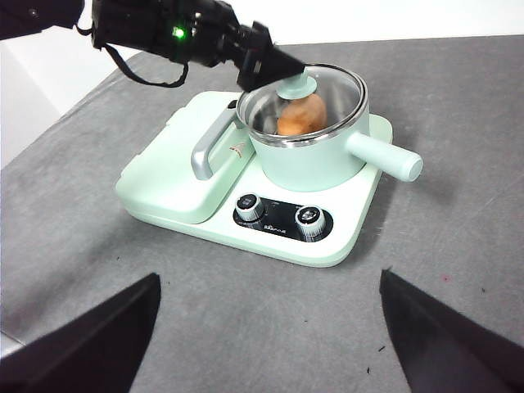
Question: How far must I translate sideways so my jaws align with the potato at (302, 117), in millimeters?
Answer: Right: 41mm

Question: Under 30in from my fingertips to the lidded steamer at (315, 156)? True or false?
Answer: True

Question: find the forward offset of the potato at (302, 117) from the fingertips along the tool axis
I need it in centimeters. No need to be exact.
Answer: 35cm

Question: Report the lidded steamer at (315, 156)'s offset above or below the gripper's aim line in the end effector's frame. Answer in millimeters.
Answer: Down: 41mm

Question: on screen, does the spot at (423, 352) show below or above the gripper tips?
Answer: Below

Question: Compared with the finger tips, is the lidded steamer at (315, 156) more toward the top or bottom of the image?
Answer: Top

